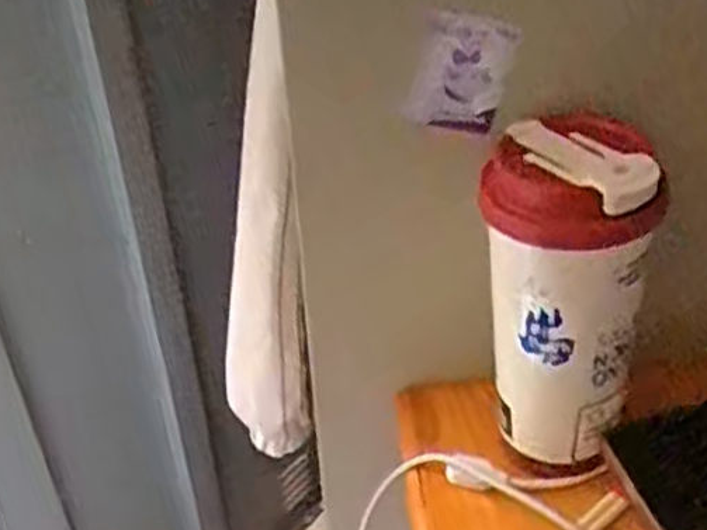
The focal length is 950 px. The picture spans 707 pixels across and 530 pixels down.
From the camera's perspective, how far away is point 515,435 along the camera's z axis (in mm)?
532

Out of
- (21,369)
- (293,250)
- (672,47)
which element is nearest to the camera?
(672,47)

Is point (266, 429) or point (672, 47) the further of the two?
point (266, 429)

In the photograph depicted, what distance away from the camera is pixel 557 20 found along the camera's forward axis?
480 millimetres

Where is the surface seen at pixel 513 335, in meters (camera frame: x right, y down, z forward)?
(0.083, 0.036, 0.487)

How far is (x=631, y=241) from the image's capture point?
43.8 cm

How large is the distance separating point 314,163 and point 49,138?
20.1 centimetres

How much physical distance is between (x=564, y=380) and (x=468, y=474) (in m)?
0.087

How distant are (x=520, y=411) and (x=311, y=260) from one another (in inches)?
6.62

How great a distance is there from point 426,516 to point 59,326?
1.667ft

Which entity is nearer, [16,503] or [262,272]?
[262,272]

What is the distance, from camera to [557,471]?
21.43 inches

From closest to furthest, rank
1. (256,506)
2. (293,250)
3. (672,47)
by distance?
(672,47), (293,250), (256,506)

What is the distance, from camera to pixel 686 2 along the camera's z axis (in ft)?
1.656

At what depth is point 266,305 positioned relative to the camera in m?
0.629

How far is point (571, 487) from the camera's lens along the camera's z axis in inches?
20.83

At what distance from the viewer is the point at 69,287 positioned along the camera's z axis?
868 mm

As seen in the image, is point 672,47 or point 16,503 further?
point 16,503

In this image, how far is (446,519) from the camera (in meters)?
0.516

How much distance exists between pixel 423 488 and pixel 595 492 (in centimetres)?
9.6

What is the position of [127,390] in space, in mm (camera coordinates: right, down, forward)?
(-240, 133, 1015)

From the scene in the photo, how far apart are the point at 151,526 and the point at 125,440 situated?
144 millimetres

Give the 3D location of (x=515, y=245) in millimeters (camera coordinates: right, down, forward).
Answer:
(78, -9, 451)
